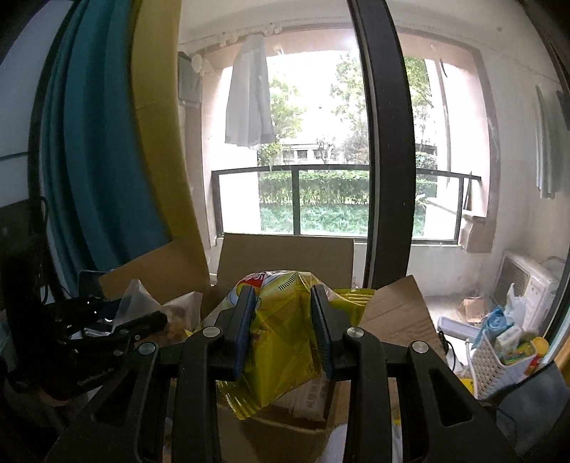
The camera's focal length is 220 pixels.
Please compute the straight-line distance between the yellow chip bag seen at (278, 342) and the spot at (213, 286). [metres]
0.350 m
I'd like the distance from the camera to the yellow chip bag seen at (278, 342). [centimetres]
10.9 cm
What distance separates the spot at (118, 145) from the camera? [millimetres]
273 mm
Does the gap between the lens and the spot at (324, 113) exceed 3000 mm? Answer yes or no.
no
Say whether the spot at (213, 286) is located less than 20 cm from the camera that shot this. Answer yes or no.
no
